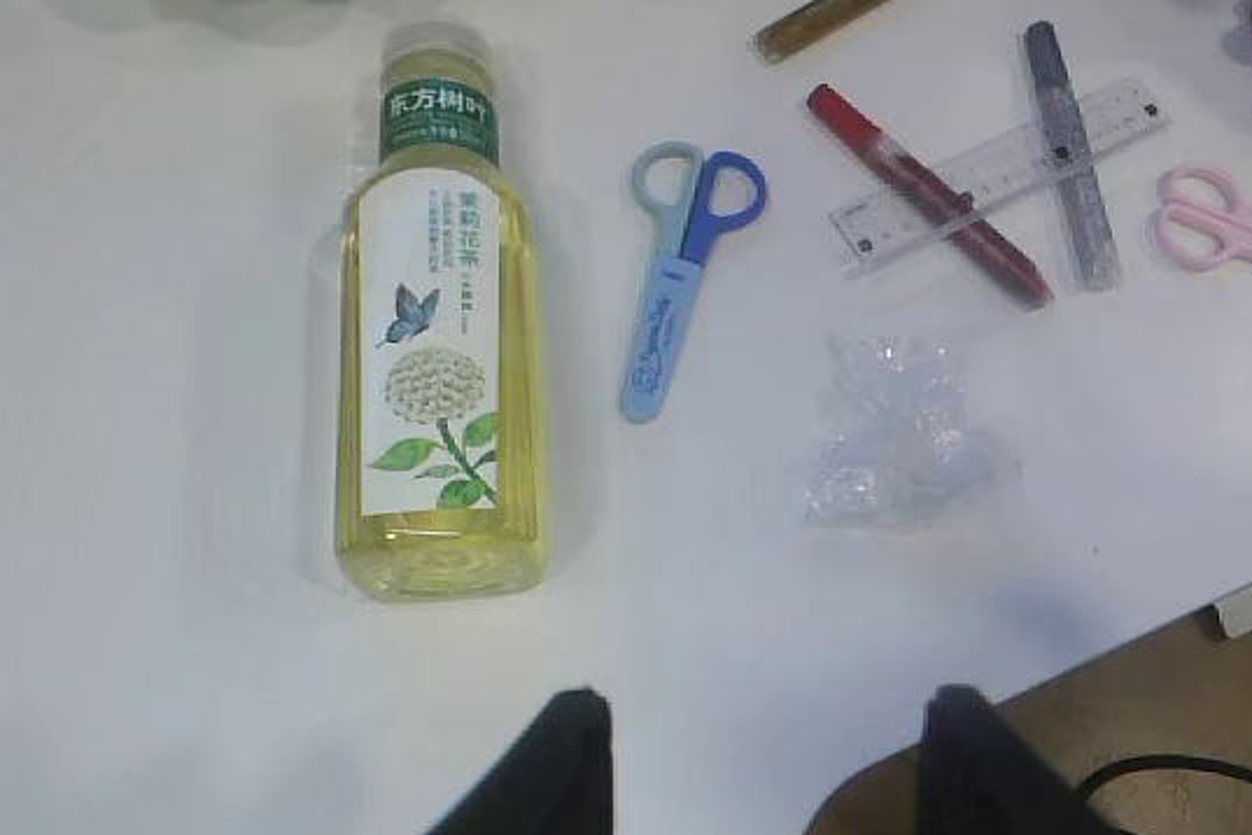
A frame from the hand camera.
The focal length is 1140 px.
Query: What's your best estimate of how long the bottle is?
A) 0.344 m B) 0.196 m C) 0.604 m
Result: B) 0.196 m
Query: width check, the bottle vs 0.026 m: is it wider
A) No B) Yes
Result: B) Yes
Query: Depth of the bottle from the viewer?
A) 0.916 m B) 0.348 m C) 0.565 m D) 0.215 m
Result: B) 0.348 m
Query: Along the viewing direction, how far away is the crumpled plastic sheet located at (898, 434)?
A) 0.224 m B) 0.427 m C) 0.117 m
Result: B) 0.427 m
